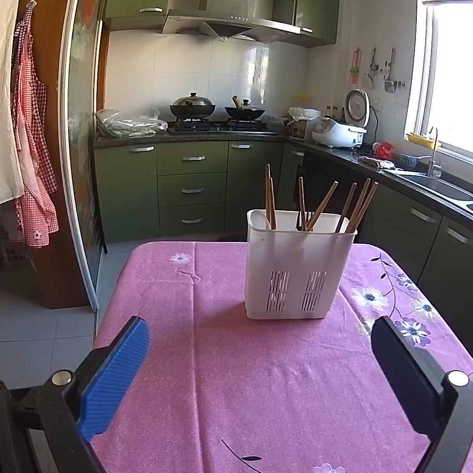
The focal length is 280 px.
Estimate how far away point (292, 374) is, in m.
0.337
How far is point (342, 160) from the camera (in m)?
1.350
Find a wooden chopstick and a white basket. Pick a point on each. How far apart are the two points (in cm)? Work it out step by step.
Wooden chopstick: at (313, 221), depth ≈ 34.4 cm
White basket: at (293, 268), depth ≈ 37.6 cm
Difference in the image plane ≈ 6.5 cm
Depth difference = 37.6 − 34.4 = 3.2 cm
Straight-line distance = √(difference in the image plane² + depth difference²) = √(6.5² + 3.2²) = 7.2 cm
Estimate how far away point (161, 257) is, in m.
0.549
